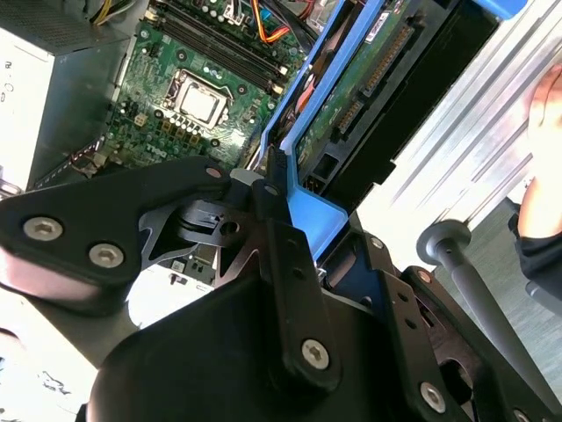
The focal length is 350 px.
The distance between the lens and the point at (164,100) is 41 cm.
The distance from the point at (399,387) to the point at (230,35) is 38 cm.
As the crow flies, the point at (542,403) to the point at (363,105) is 10 cm.
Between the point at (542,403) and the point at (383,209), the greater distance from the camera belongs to the point at (383,209).
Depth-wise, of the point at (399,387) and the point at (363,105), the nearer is the point at (399,387).
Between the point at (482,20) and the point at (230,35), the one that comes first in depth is the point at (482,20).
